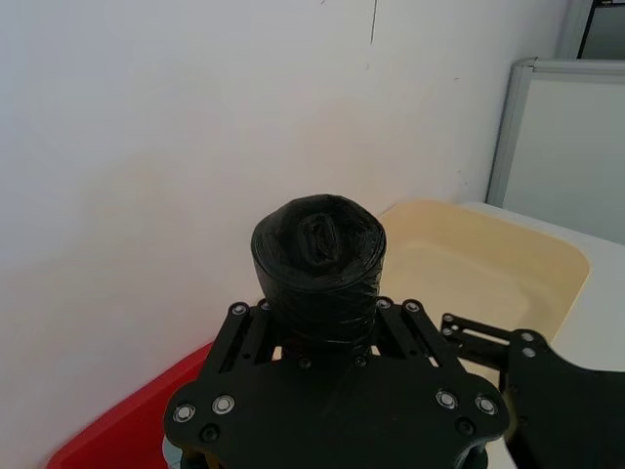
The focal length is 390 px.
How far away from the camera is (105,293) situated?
28.8cm

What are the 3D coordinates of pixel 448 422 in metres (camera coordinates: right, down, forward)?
(0.036, 0.049, 0.099)

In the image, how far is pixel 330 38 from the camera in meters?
0.362

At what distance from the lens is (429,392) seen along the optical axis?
108 mm

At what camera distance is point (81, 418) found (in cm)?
30.6

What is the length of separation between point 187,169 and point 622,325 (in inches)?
22.38

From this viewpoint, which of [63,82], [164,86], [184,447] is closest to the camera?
[184,447]

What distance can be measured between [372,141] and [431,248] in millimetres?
218

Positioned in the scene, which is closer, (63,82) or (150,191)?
(63,82)

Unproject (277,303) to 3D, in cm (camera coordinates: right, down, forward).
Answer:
(-1.1, 2.3, 12.9)

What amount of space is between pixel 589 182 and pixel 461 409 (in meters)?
0.862

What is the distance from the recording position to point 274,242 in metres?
0.129

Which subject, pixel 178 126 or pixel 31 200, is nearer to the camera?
pixel 31 200

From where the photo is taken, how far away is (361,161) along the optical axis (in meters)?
0.479

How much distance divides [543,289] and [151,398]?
46.8 cm

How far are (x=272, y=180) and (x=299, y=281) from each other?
0.271 metres

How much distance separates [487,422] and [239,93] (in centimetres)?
28.9

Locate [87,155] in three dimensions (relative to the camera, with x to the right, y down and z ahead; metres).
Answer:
(-0.145, -0.052, 0.246)

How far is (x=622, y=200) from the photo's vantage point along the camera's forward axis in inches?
29.64

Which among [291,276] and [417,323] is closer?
[291,276]

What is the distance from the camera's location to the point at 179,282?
0.337 metres

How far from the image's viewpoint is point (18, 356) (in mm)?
256

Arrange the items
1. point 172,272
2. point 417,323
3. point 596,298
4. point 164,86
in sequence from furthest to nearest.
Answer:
point 596,298, point 172,272, point 164,86, point 417,323
